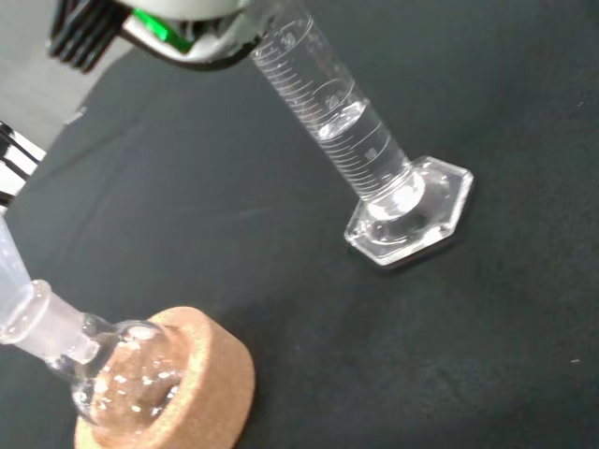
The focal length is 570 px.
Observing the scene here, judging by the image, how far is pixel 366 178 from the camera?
0.24 m

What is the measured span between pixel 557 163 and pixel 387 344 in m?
0.10

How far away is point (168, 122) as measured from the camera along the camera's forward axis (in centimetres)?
57.1

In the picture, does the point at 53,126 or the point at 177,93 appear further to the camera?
the point at 53,126

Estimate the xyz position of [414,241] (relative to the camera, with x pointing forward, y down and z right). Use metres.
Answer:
(0.244, 0.007, 0.048)

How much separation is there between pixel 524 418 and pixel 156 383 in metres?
0.14

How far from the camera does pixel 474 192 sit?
0.25 metres

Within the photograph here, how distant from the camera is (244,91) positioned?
19.66 inches

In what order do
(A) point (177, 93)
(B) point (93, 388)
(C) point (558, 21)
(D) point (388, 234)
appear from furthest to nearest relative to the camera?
1. (A) point (177, 93)
2. (C) point (558, 21)
3. (D) point (388, 234)
4. (B) point (93, 388)

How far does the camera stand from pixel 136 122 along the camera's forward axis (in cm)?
63.9

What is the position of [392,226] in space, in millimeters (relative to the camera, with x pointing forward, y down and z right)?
(252, 1, 40)

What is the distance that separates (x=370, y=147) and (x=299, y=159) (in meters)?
0.13

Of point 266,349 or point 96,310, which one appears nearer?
point 266,349

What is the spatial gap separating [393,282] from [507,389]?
71 mm

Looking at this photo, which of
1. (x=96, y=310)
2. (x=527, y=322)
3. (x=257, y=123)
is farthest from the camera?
(x=257, y=123)

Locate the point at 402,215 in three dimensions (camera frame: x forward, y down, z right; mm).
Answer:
(249, -4, 44)

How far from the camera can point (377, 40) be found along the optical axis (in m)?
0.41

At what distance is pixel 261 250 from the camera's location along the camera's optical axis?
0.32m

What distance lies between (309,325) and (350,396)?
46mm

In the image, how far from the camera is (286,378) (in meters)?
0.24

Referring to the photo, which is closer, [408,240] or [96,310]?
[408,240]

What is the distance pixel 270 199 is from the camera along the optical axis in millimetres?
348
